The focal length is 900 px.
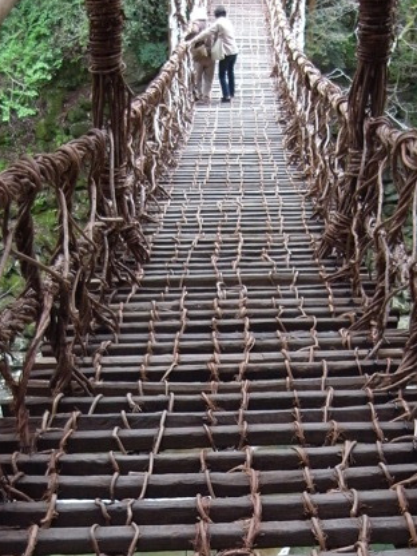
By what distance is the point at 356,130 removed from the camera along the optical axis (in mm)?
3299

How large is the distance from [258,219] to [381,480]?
2.65m

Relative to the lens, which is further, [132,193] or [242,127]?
[242,127]

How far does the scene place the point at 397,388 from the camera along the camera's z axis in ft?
7.16

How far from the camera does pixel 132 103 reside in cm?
392

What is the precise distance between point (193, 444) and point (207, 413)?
0.14 m

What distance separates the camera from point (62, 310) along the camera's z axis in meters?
2.18

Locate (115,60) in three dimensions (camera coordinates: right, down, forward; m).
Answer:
(-0.32, -0.74, 3.34)

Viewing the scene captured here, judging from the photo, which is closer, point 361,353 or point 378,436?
point 378,436

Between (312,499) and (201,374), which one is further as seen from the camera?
(201,374)

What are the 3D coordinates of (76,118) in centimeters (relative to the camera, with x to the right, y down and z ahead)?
(-160, -189, 1146)

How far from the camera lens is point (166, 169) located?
552 cm

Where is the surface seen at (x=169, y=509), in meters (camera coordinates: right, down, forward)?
(-0.07, 0.44, 1.66)

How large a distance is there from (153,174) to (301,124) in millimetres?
1087

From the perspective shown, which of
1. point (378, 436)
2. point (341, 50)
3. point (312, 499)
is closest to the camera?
point (312, 499)

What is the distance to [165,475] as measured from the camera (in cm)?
181

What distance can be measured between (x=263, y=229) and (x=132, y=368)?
1830mm

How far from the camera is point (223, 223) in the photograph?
4270 mm

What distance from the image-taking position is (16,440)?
1906 mm

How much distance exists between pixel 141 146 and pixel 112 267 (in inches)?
41.2

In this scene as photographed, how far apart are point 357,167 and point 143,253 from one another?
0.84 meters

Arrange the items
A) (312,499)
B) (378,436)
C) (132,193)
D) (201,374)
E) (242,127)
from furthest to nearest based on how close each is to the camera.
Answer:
1. (242,127)
2. (132,193)
3. (201,374)
4. (378,436)
5. (312,499)

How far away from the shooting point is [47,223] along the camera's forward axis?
29.9 feet
